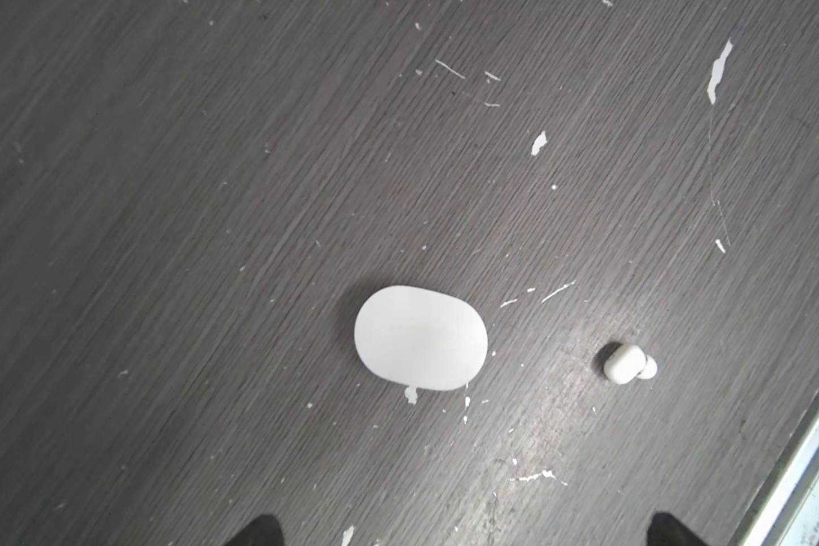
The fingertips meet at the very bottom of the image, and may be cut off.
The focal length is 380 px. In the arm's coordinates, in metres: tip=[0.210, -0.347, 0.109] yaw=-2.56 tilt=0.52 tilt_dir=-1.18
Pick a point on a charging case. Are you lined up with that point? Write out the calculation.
Charging case: at (420, 338)
Going straight down, the gripper lands at: (436, 439)
Offset right in the image ≈ -0.008 m
Offset up in the image ≈ 0.047 m
Image right, in the arm's axes = (cos(yaw), sin(yaw)) = (cos(-2.56), sin(-2.56)) = (-0.836, -0.549)
Image up, in the arm's axes = (-sin(yaw), cos(yaw)) = (0.549, -0.836)
Move = offset right * image right + offset up * image up = -0.008 * (-0.836, -0.549) + 0.047 * (0.549, -0.836) = (0.032, -0.035) m
Goal = tip + move = (0.210, -0.347) + (0.032, -0.035) = (0.242, -0.382) m
Length of the move = sqrt(0.032^2 + (-0.035)^2) = 0.047 m
Lined up (within 0.02 m)? 0.047 >= 0.02, so no
